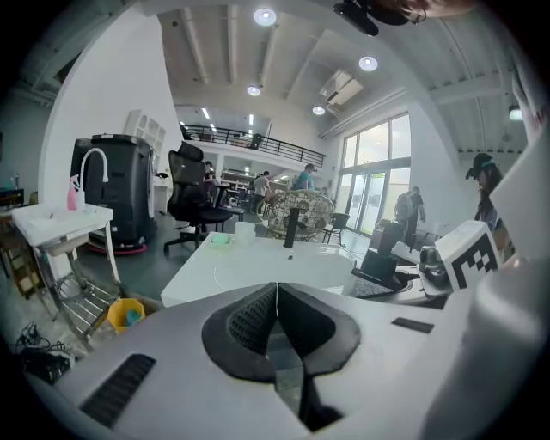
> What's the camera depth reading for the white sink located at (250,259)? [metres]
Approximately 0.40 metres.
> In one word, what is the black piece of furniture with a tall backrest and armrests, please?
Chair
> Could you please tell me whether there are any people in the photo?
Yes, there are several people in the photo.
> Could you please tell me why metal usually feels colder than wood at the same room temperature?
Metal conducts heat away from your skin faster than wood does, so it feels colder.
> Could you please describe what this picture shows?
A fisheye view from a gripper shows a bright, high-ceilinged indoor workspace with a white table, a sink on the left, an office chair, large windows and several people in the background.
